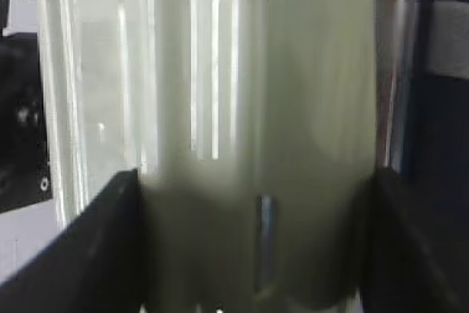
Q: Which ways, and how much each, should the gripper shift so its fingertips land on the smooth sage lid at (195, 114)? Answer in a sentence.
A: Your fingertips get to the smooth sage lid at (195, 114) if you move the hand 9mm left, 28mm up and 14mm back.
